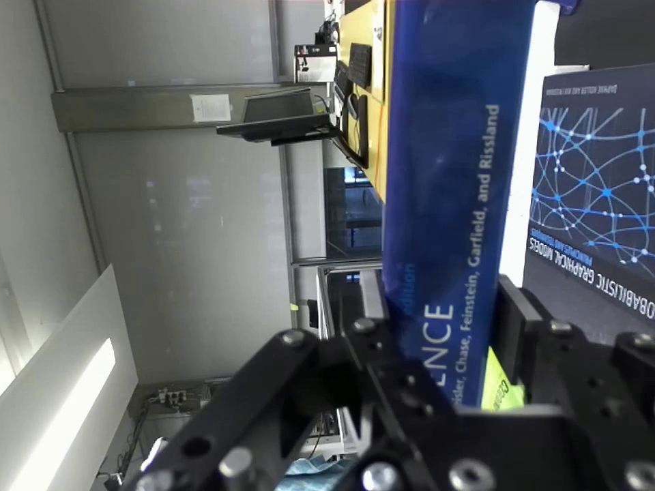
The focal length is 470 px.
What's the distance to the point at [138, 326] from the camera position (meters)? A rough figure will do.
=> 4.56 meters
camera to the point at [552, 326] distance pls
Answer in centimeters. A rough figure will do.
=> 12 centimeters
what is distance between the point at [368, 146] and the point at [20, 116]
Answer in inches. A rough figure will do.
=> 112 inches
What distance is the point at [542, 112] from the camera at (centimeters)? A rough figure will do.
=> 43 centimeters
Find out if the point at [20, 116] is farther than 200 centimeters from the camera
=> yes
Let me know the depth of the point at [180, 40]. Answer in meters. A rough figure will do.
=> 3.83 meters
